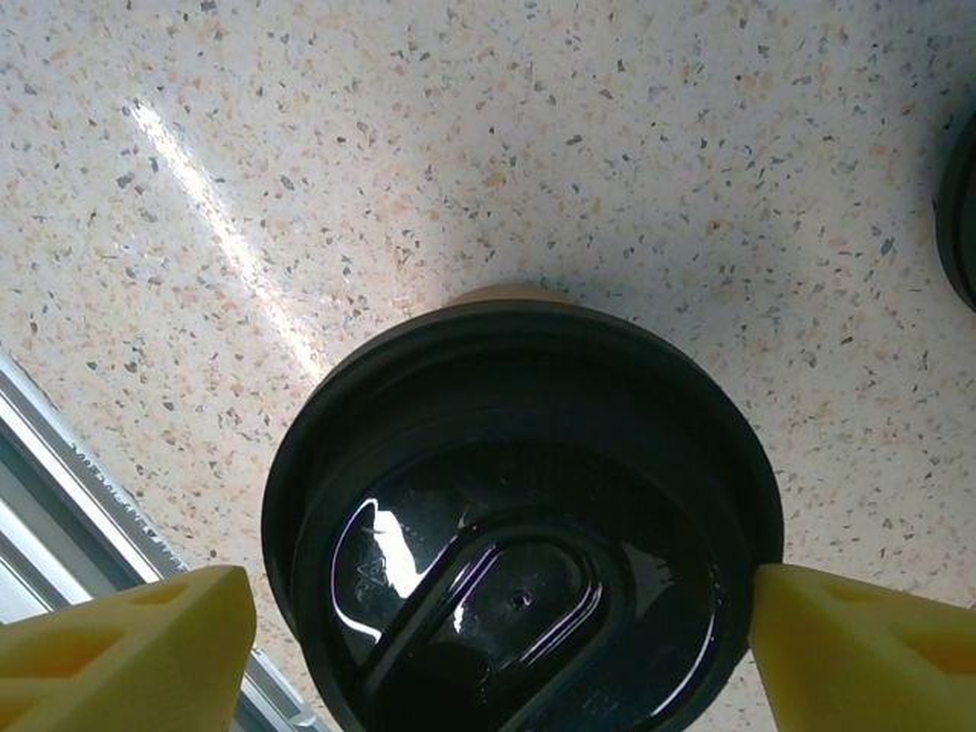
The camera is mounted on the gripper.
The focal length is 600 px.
Input: Figure out the three-component gripper-frame offset to the black lid @ <517, 519>. In cm, please. Reply in plain English.
Output: 0.3 centimetres to the right, 1.6 centimetres up and 0.1 centimetres back in the gripper frame.
